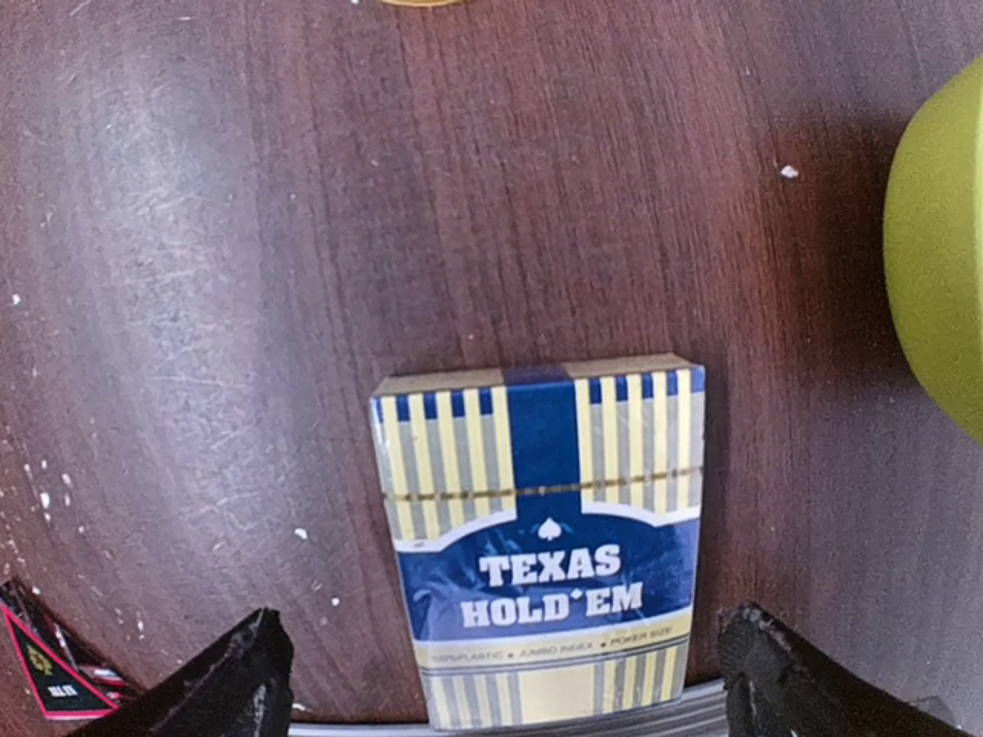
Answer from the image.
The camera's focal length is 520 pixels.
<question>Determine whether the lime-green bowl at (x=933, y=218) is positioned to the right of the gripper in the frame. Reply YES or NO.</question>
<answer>YES</answer>
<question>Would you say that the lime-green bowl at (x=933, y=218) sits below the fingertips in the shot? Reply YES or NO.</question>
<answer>NO</answer>
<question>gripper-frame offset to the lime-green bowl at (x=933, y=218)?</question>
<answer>right: 8.6cm, up: 8.3cm and forward: 2.0cm</answer>
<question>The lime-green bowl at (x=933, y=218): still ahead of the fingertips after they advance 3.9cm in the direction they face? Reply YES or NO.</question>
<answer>NO</answer>
